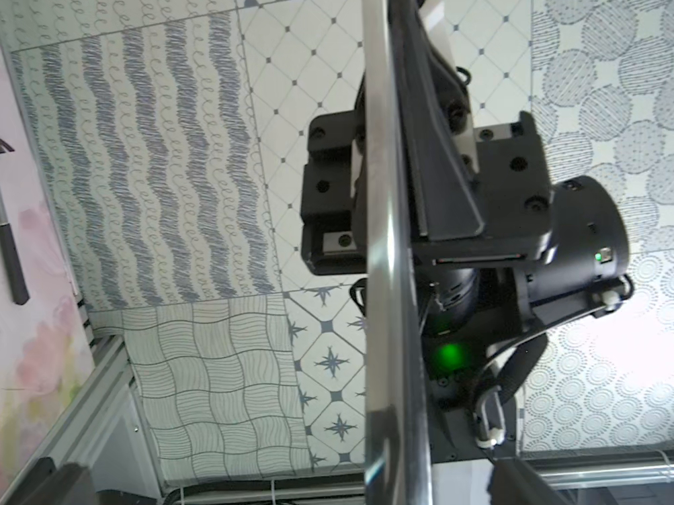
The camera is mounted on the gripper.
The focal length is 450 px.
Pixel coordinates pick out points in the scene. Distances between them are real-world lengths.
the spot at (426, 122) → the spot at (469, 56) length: 18.4 inches
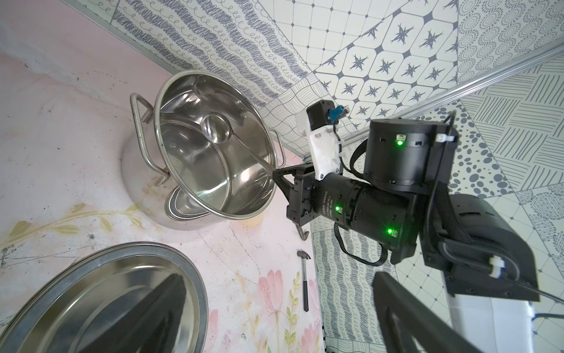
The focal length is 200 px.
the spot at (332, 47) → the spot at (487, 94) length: 21.7 inches
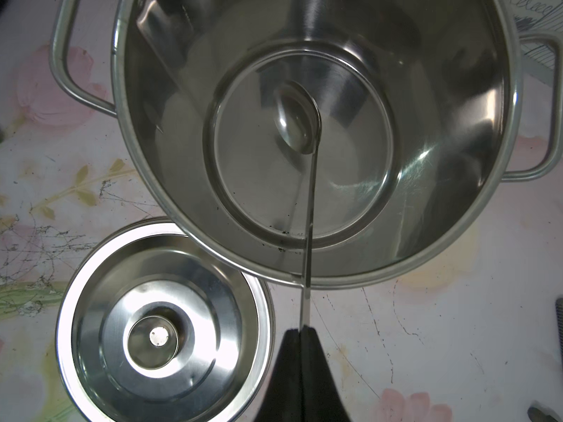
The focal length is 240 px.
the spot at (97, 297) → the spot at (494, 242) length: 20.7 inches
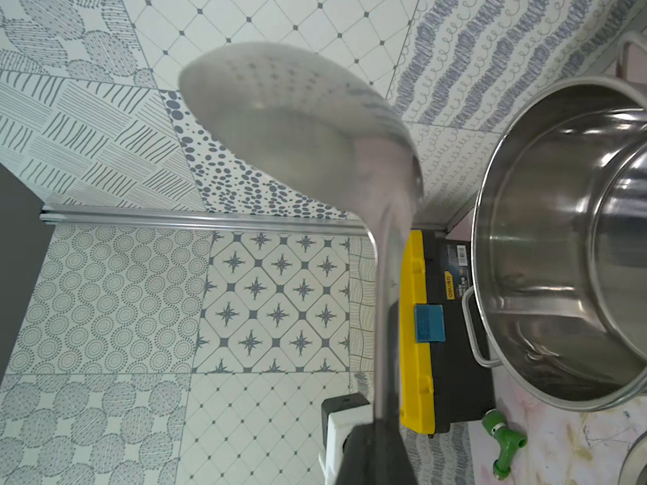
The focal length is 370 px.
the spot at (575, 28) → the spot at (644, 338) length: 14.2 inches
